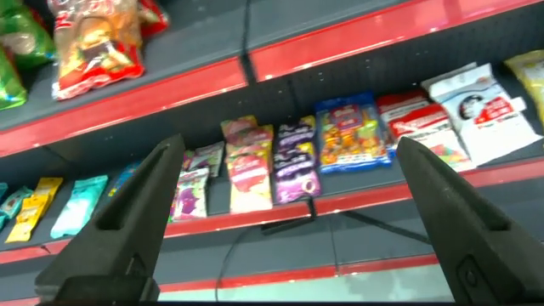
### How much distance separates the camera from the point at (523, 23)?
63.1 centimeters.

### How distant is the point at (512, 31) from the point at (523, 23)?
2.0 centimeters.

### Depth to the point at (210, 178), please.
79.1 centimeters.

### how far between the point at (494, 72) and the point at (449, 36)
16.7 centimeters.

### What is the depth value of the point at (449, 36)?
64.8 centimeters.

